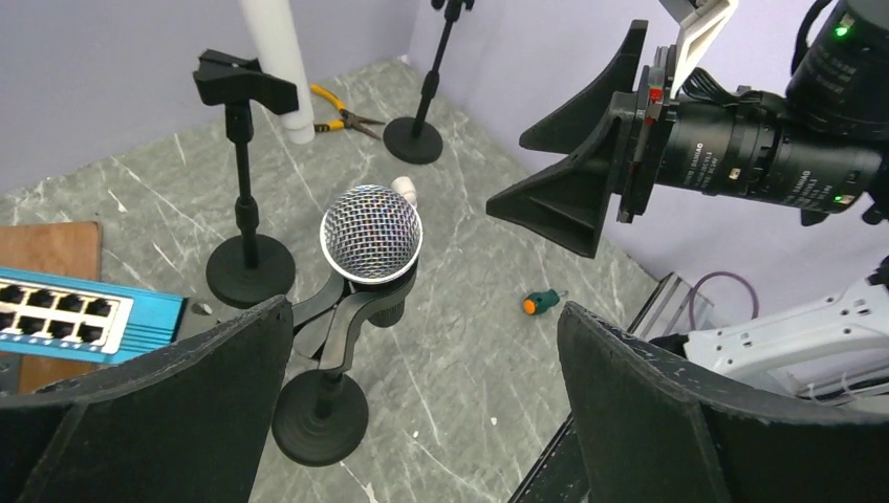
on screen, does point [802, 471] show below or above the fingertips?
Below
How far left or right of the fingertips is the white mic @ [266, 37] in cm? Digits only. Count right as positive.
-12
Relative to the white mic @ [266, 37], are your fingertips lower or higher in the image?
Lower
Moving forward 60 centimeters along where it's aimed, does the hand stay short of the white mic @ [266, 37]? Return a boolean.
False
